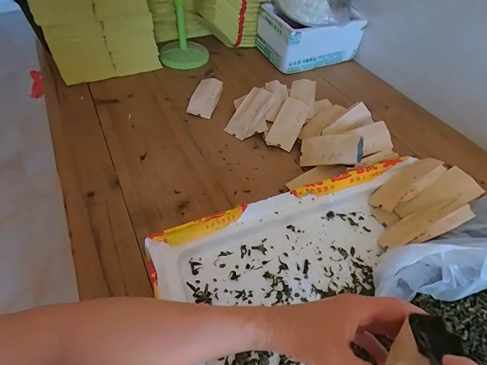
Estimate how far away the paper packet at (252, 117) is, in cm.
62.0
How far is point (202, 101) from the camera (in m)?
0.671
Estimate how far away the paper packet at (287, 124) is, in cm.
60.3
